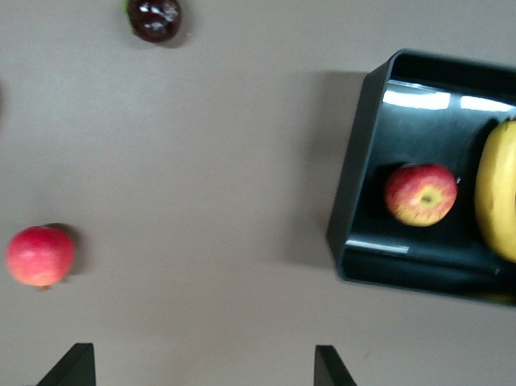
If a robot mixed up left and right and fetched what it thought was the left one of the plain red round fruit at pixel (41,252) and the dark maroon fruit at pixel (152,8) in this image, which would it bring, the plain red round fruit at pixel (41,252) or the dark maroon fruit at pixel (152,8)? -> the dark maroon fruit
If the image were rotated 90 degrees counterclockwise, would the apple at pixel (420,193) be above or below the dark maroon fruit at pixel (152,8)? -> above
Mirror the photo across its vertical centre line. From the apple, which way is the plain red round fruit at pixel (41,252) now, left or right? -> right
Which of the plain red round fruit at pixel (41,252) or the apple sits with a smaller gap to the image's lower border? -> the plain red round fruit
